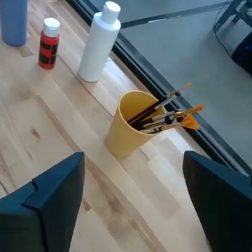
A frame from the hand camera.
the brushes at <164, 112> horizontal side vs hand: right
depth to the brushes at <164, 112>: 34.2 centimetres
